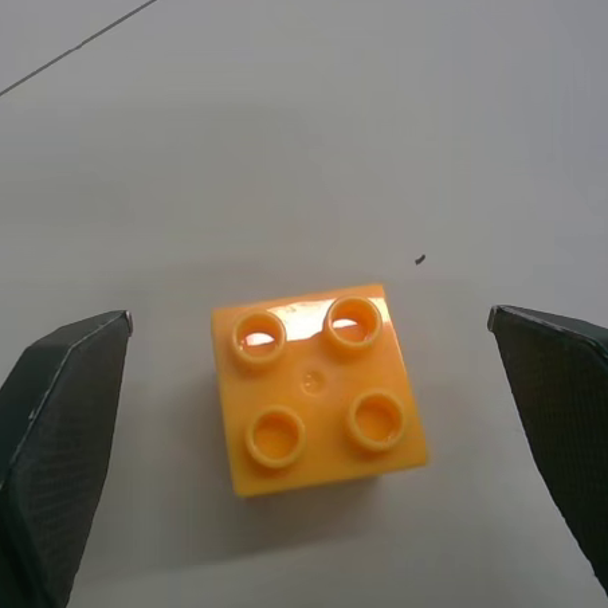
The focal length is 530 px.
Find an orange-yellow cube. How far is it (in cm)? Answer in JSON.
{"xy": [317, 403], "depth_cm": 9.6}
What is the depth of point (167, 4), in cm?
18.6
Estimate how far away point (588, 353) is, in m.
0.07
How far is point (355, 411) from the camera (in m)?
0.09
